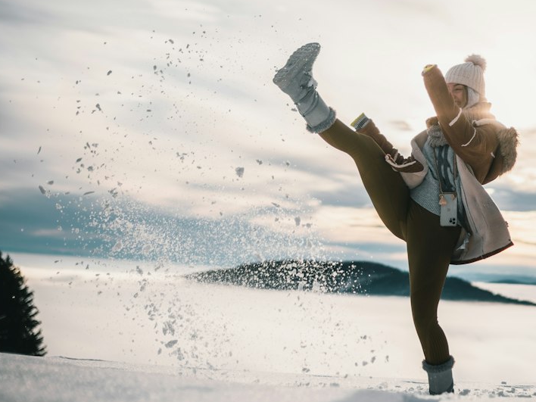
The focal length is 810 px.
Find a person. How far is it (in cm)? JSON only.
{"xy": [425, 182], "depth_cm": 397.5}
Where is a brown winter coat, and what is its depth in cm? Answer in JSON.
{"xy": [475, 166], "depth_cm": 393.7}
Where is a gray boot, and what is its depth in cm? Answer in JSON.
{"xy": [306, 87], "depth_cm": 383.6}
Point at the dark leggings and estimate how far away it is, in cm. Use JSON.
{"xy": [409, 229], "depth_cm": 393.9}
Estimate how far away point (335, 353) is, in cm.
493.2
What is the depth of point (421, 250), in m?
3.859
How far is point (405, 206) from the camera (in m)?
3.973
